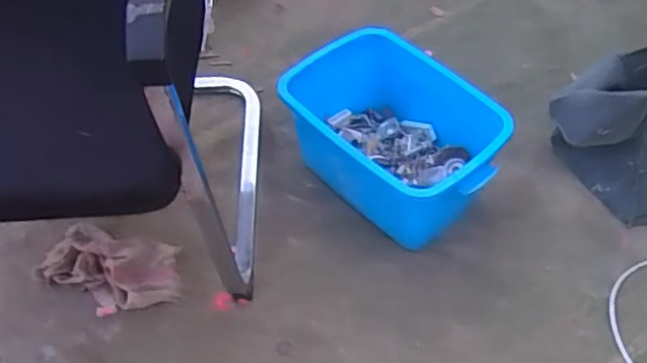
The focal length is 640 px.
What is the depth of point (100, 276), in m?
1.126
